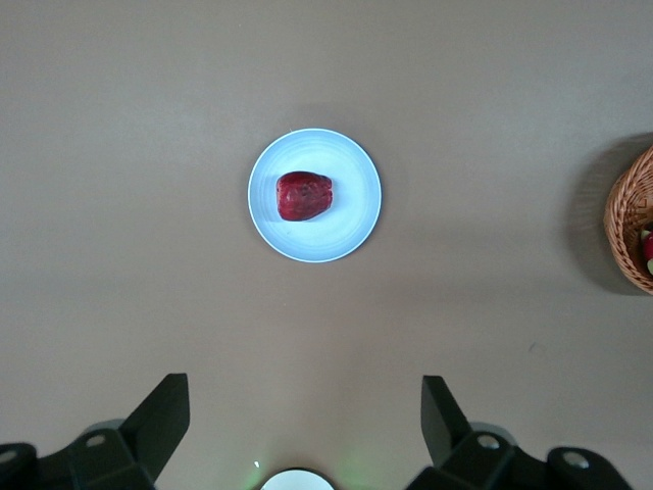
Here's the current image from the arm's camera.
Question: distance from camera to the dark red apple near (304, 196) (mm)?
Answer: 548 millimeters

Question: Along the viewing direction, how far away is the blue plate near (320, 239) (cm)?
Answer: 61.9 centimeters

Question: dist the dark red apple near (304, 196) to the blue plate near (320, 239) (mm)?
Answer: 94 millimeters

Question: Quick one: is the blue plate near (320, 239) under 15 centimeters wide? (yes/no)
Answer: no

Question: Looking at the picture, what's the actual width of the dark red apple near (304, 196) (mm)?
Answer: 78 millimeters

